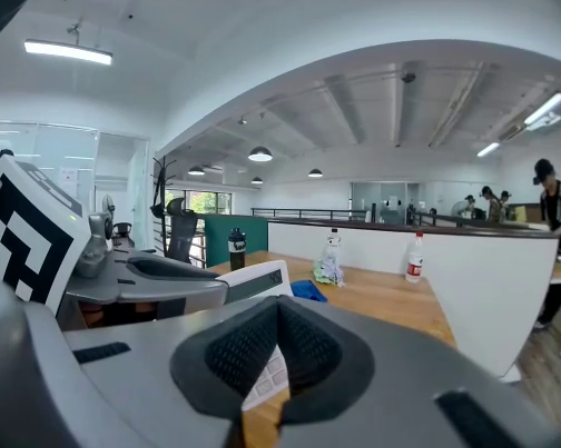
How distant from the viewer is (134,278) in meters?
0.09

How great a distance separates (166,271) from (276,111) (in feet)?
13.98

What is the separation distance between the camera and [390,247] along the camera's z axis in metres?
0.74

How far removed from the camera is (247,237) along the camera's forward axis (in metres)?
1.25

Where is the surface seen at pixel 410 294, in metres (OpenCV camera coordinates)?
(0.504, 0.278, 0.537)

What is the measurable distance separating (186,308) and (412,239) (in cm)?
89.4

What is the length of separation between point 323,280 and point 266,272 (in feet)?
1.79

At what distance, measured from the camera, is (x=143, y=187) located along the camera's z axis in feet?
8.43

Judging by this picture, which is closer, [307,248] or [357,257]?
[357,257]

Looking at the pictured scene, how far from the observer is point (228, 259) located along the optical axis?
1.38 m

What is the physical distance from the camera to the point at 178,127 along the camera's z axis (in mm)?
2012

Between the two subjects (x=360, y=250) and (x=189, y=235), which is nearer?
(x=360, y=250)

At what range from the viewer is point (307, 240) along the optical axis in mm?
986

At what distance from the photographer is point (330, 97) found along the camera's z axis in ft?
9.55

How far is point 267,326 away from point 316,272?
64.0 centimetres

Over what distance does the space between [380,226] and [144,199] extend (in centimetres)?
354.8

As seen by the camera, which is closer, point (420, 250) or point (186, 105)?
point (420, 250)

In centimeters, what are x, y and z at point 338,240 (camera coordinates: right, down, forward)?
(27.8, 8.1, 77.5)

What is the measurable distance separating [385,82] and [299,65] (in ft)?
9.05

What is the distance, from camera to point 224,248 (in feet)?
4.56

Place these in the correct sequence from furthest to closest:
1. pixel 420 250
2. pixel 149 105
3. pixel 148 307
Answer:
pixel 149 105 → pixel 420 250 → pixel 148 307

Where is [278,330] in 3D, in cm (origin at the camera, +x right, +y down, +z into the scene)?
(-0.1, 7.0, 10.0)

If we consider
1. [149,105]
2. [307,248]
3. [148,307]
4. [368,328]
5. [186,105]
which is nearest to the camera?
[368,328]
